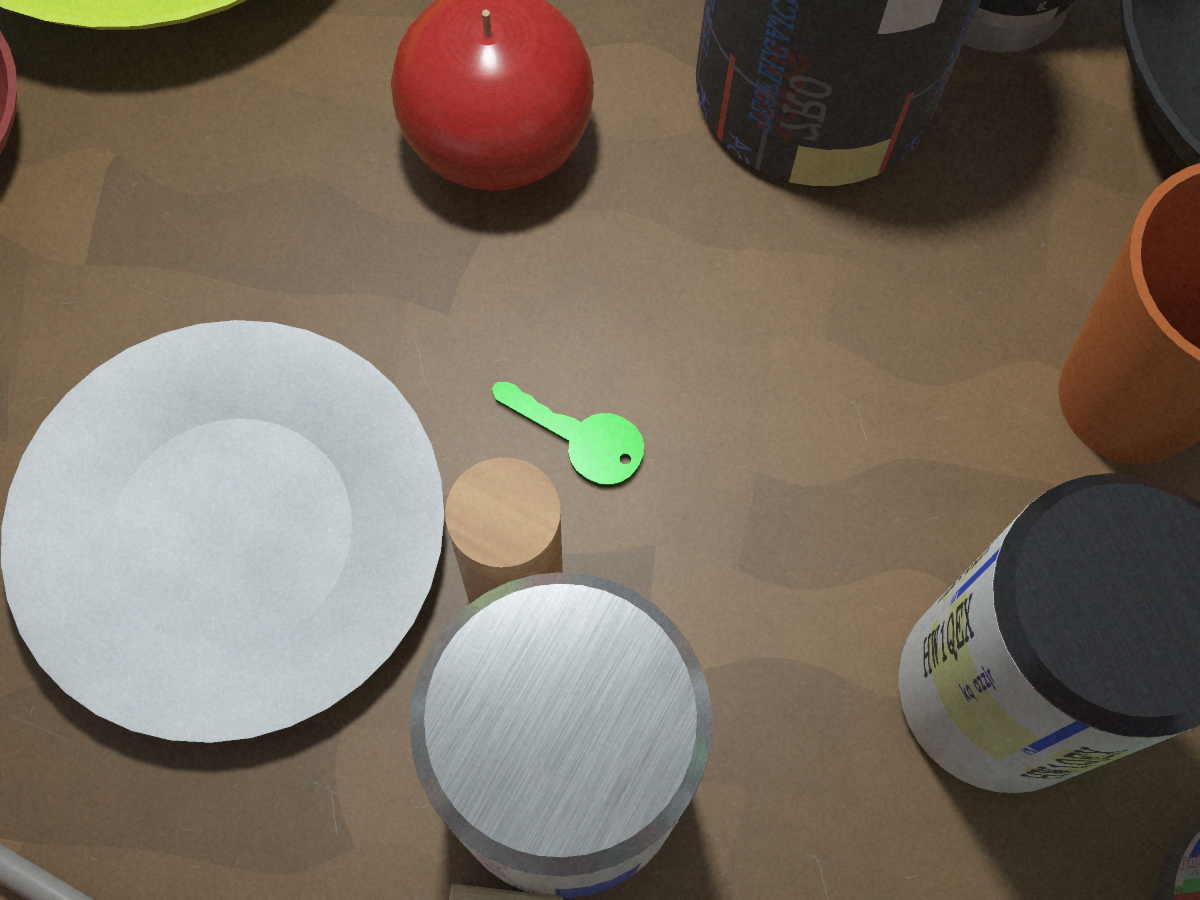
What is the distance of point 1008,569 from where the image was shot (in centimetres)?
35.6

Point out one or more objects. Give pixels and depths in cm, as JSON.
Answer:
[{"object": "key", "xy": [584, 438], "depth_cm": 49.1}, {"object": "cylinder", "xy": [503, 524], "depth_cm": 39.1}]

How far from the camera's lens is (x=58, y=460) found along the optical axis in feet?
1.560

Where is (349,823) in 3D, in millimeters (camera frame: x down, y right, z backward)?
(115, -77, -450)

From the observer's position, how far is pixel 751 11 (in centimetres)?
45.2

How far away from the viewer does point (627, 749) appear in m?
0.350

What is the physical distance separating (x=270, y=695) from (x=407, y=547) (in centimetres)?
6.2

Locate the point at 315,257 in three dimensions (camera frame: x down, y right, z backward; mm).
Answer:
(-68, -101, -516)

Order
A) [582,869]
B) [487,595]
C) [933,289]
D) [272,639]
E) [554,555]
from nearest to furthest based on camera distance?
[582,869]
[487,595]
[554,555]
[272,639]
[933,289]

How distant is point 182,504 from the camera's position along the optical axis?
0.480 m

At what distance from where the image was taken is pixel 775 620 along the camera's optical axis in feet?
1.555

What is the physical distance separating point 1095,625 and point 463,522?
0.533ft

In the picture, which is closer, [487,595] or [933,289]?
[487,595]

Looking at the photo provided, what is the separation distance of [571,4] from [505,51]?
94 millimetres

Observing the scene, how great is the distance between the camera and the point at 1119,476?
0.366 metres

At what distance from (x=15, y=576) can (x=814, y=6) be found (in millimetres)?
302

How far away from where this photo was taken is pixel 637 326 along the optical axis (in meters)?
0.509

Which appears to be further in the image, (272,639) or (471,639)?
(272,639)
